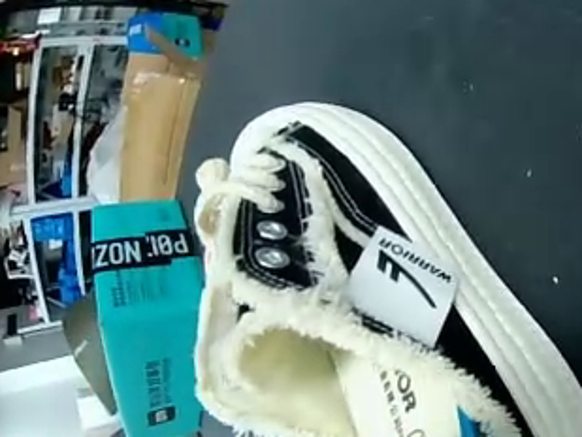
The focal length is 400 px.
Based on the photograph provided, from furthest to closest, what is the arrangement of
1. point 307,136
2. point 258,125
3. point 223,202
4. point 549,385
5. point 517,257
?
1. point 258,125
2. point 307,136
3. point 223,202
4. point 517,257
5. point 549,385

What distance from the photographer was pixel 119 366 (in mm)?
449

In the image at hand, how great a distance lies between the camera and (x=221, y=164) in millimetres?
217

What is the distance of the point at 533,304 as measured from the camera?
0.419 feet

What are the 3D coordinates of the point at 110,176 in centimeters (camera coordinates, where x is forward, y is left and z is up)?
(98.0, 49.2, 13.2)

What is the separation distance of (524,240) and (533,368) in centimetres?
5.1

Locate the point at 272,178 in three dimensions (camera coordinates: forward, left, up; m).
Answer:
(0.179, 0.009, 0.018)

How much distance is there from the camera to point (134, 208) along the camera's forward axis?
0.573 metres

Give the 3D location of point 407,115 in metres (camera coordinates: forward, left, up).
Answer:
(0.191, -0.056, 0.053)

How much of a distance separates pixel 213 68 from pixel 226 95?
9.5cm

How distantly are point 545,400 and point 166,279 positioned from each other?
1.480 feet

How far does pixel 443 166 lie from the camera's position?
171 millimetres

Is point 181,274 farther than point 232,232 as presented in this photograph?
Yes

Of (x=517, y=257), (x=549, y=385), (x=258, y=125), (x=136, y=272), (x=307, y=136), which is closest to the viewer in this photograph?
(x=549, y=385)

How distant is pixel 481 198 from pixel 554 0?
9.5 cm

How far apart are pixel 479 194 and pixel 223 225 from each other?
10.4 centimetres

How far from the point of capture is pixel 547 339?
0.384 ft

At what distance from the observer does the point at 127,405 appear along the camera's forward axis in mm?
506

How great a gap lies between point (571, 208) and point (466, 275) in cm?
4.9

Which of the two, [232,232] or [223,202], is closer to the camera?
[232,232]

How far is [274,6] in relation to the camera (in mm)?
352

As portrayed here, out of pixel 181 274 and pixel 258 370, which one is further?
pixel 181 274

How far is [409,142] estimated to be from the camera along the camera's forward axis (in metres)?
0.190
